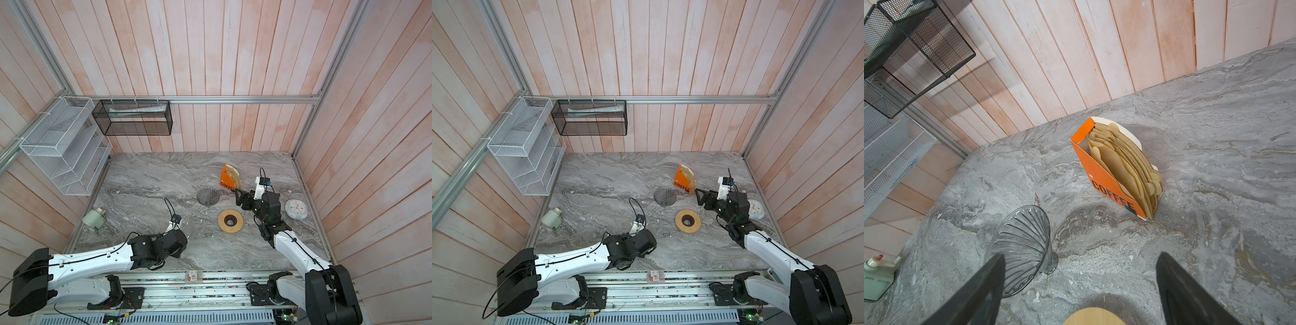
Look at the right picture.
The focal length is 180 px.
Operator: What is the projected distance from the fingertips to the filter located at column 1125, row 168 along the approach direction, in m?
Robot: About 0.158 meters.
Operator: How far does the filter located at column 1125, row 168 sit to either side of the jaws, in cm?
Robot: Estimate: 6.6 centimeters right.
